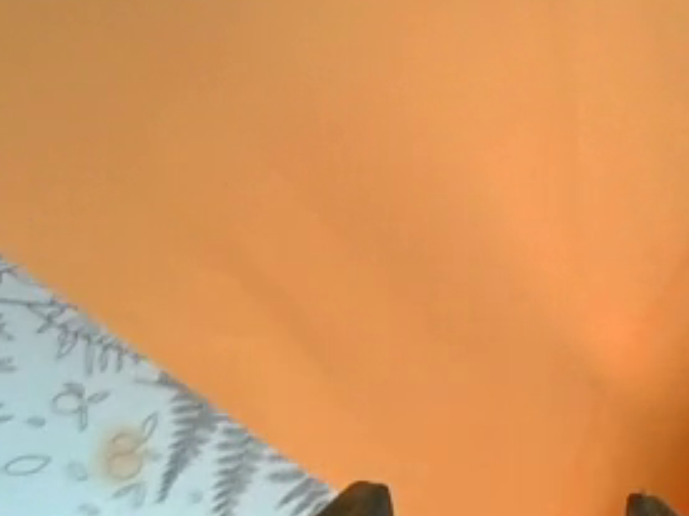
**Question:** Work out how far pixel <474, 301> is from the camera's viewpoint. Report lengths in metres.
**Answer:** 0.314 m

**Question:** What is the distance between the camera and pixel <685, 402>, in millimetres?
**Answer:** 372 mm

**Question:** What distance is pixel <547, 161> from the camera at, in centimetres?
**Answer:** 31.5 cm

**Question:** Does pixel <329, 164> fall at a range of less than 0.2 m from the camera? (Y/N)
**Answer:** N

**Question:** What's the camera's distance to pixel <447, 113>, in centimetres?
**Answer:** 29.5 cm

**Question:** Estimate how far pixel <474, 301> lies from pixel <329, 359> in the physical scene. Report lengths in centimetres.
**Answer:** 5.2 cm

